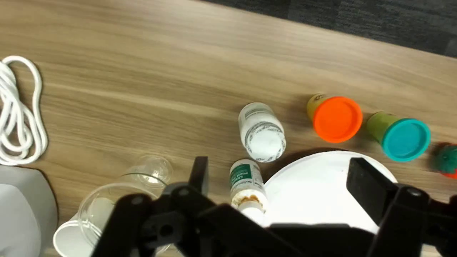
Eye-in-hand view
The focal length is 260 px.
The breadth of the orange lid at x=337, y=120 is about 5 cm.
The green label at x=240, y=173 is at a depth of 32 cm.
